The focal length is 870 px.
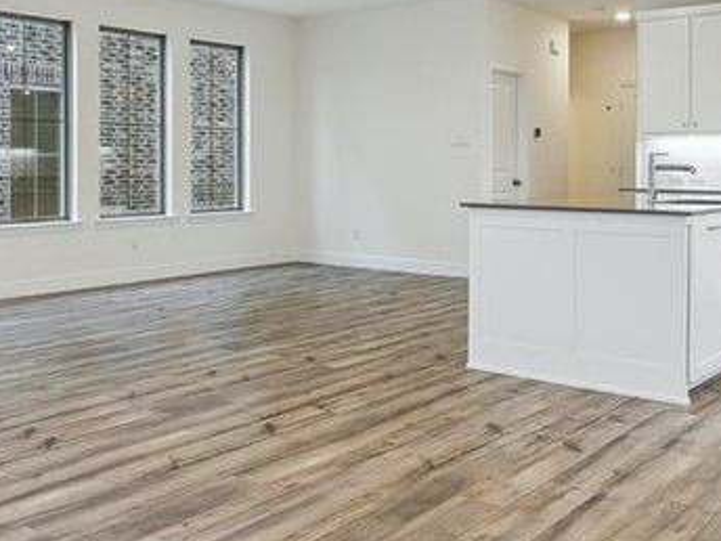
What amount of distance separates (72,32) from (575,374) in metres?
5.53

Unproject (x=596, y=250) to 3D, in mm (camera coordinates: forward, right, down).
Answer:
(4600, 1185, -122)

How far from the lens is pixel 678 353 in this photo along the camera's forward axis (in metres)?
4.41

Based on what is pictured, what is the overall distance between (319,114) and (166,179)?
7.08 ft

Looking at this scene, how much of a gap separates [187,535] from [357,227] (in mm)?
7223

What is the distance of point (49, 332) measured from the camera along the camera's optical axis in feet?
19.7

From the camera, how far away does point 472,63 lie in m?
8.81

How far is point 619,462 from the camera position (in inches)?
143

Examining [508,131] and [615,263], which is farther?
[508,131]

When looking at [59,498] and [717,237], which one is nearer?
[59,498]

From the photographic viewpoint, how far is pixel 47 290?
7712 mm

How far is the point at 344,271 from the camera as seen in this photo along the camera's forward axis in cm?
962

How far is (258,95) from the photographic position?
9721 mm

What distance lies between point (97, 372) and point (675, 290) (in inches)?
121

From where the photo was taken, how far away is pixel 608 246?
454 cm

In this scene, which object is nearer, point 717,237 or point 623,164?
point 717,237

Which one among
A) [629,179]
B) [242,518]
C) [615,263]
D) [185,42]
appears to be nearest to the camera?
[242,518]

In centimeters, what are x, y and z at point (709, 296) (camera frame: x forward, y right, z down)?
(467, 176, 11)

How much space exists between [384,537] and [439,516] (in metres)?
0.25

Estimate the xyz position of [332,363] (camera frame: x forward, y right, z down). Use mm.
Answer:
(5206, -184, 524)

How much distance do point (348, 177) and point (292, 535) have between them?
729 cm

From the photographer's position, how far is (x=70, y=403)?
168 inches

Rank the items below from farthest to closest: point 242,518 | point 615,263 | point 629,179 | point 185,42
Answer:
point 629,179 → point 185,42 → point 615,263 → point 242,518
